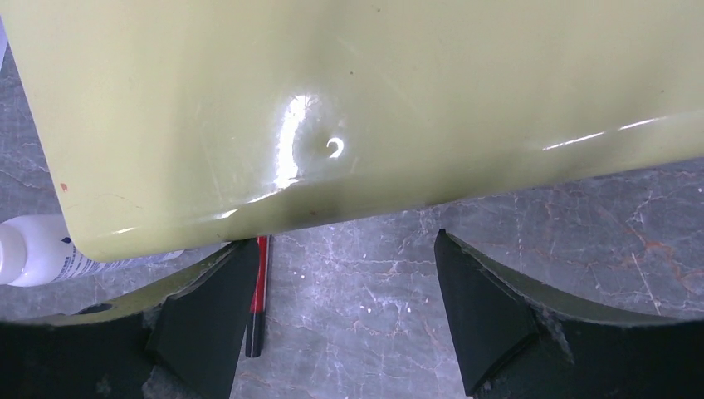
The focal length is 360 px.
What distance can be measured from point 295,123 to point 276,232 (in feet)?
0.12

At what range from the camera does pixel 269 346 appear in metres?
0.30

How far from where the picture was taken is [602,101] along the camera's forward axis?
3.61 inches

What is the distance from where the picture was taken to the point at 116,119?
0.12m

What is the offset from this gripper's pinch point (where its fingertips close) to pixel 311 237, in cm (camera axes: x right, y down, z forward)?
(-3.0, 1.3, 14.8)

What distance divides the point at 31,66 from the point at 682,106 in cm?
19.1

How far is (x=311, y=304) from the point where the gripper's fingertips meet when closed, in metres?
0.17

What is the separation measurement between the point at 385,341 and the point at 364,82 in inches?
9.14

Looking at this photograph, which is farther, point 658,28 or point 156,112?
point 156,112

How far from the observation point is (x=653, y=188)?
9.40 inches

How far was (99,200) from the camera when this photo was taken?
0.394 ft

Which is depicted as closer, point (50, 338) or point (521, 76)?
point (50, 338)

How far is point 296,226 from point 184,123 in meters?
0.05

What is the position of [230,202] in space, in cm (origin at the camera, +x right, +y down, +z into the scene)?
(-3.8, 0.1, 11.2)

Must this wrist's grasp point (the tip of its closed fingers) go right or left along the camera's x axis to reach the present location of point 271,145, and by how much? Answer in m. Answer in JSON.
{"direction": "left", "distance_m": 0.022}

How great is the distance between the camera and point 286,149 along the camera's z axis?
0.11m

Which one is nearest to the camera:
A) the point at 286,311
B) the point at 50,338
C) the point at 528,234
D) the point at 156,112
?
the point at 50,338

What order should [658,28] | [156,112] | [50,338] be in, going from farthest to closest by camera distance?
[156,112]
[658,28]
[50,338]

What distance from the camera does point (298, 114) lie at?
105 mm

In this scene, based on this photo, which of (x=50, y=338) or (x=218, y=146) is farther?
(x=218, y=146)

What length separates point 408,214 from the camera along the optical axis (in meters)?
0.28

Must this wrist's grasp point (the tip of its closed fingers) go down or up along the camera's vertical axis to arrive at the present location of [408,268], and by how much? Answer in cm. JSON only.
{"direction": "down", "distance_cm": 3.6}

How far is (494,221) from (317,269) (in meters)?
0.14

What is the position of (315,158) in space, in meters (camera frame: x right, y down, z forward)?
(-0.010, -0.012, 0.106)

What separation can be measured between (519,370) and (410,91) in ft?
0.24

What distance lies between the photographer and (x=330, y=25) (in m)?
0.10

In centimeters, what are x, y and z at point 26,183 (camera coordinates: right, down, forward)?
(-34.0, -1.8, 37.4)
